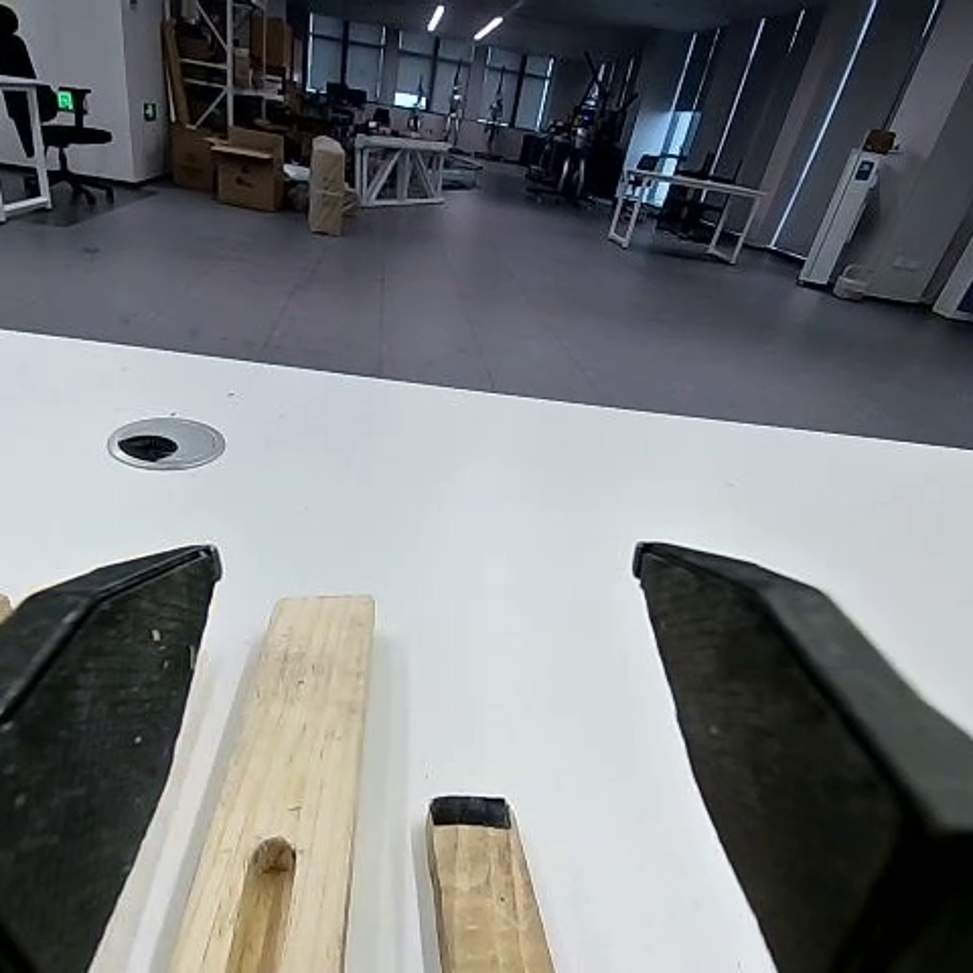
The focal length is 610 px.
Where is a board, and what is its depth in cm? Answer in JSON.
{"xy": [272, 876], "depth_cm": 15.1}
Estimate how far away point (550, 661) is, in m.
0.243
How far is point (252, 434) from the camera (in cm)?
35.9
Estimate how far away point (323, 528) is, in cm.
29.5
